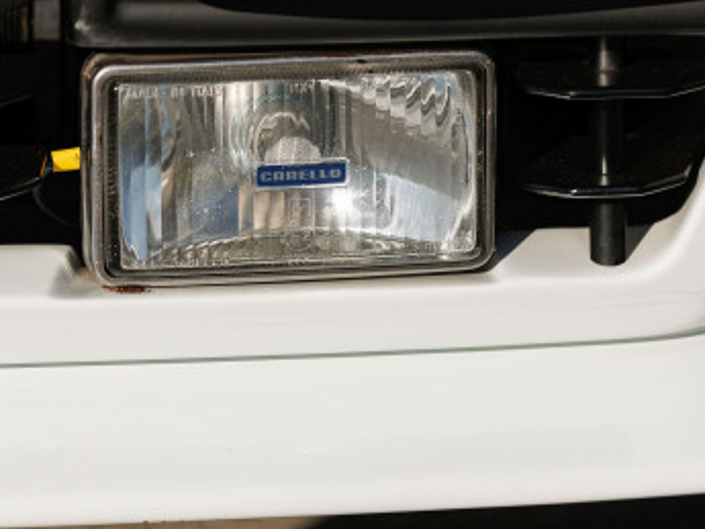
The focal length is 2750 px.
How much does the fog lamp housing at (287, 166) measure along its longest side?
0.165 meters
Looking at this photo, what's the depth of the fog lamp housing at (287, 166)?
1.133 meters
